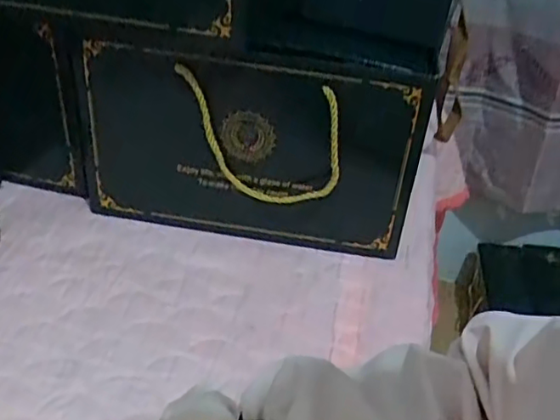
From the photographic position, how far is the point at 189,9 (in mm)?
395

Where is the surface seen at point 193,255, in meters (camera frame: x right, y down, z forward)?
(-0.071, 0.037, 0.501)

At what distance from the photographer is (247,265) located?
1.644 feet

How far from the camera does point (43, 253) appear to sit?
48.4 centimetres

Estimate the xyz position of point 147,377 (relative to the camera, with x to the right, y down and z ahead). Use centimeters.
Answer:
(-8.5, 10.8, 39.8)

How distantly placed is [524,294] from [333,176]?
1.260m

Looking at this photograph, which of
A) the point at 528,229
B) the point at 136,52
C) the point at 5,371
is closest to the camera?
the point at 5,371

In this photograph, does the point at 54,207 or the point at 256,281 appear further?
the point at 54,207

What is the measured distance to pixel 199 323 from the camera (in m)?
0.441

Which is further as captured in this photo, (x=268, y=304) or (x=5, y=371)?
(x=268, y=304)

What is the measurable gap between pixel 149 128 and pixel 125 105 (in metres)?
0.026

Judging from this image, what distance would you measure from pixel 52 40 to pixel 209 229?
19.4 centimetres

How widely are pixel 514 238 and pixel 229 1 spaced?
4.215 ft

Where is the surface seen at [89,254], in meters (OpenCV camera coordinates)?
(-0.151, 0.036, 0.492)

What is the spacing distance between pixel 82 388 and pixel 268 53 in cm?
25.2

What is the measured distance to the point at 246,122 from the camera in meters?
0.464

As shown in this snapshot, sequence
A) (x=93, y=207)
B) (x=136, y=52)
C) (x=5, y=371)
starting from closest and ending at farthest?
(x=5, y=371) < (x=136, y=52) < (x=93, y=207)

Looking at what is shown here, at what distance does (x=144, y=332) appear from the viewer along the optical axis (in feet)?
1.398

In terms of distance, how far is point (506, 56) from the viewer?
1.268 meters

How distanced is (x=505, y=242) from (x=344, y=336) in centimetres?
117.3

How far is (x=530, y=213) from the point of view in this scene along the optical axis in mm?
1441

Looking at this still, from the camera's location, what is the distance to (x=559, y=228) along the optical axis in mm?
1471
